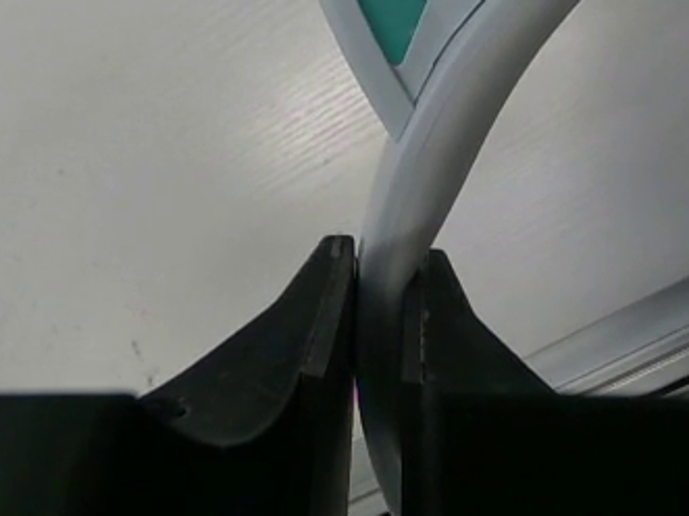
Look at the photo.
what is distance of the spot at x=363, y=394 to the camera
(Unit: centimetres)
13.2
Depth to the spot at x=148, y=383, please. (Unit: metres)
0.400
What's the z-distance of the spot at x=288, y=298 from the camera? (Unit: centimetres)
11.8
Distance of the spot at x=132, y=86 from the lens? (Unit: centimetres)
35.6
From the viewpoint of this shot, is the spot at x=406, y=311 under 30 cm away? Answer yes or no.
Yes.
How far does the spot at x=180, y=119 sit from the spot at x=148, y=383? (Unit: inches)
5.1
